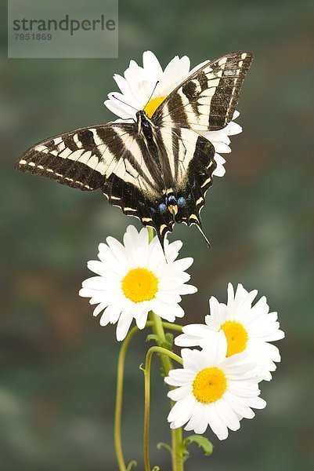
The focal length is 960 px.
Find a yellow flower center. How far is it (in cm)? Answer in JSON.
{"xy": [139, 285], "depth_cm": 29.1}
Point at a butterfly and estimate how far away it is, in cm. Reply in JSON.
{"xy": [152, 150], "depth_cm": 30.2}
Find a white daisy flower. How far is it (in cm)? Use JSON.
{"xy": [149, 103], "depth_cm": 30.5}
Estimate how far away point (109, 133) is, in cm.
30.0
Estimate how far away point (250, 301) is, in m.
0.290
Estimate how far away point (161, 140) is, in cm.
30.3
